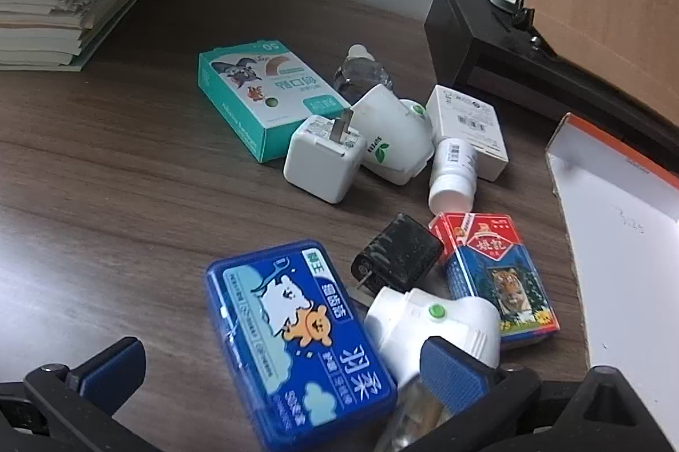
For the black charger at (398, 259) to end up at the teal bandage box at (261, 94), does it shift right or left? -> left
If the robot picked up the white charger at (324, 159), would it need to carry it left or right to reach the tiger? -> right
Versus the white pill bottle, is the teal bandage box at (261, 94) further right or further left in the image? -> left
Check this for me: is the black charger at (398, 259) narrower than 72 millimeters? Yes or no? -> yes
Based on the photo, is the white charger at (324, 159) too wide to grip with fingers that open to 97 millimeters? Yes or no? -> no
If the robot picked up the teal bandage box at (261, 94) and carried it over to the black charger at (398, 259), would it move up or down in the image? -> down
